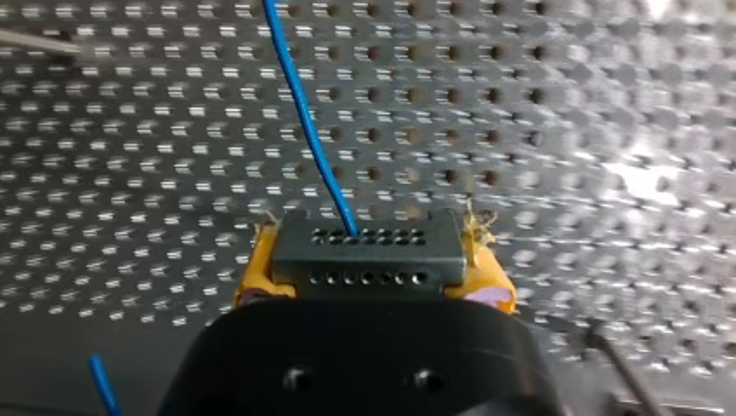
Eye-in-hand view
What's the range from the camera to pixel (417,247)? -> roughly 4.5 inches
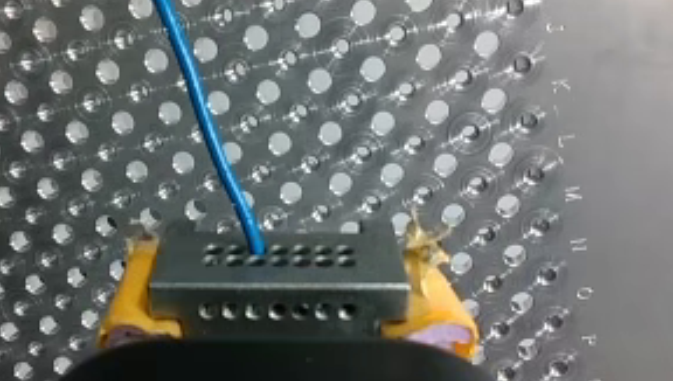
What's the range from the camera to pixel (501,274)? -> roughly 11.0 inches
